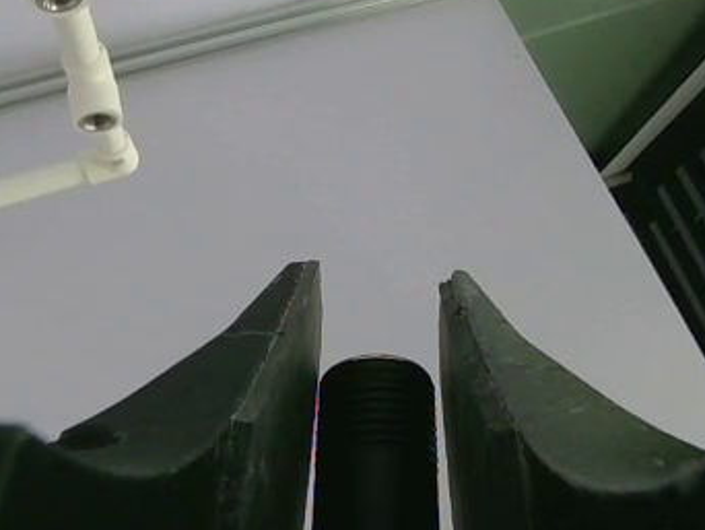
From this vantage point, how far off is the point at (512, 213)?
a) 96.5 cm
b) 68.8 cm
a
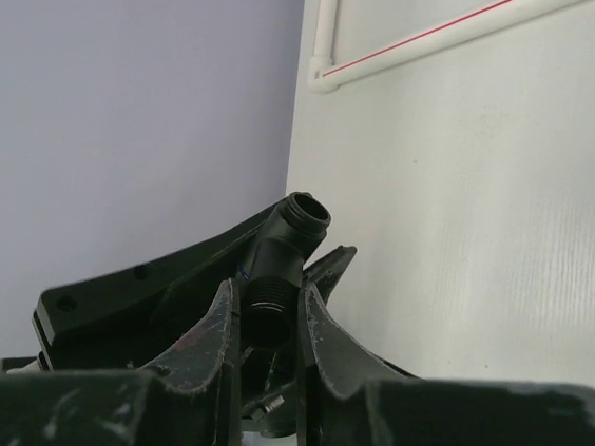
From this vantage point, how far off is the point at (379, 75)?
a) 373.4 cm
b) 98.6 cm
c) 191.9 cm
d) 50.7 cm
d
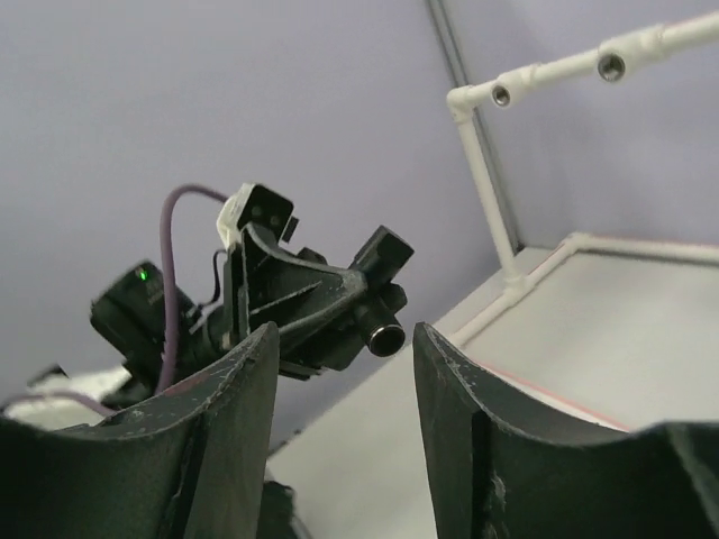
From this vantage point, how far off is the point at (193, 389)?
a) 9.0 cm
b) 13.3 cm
a
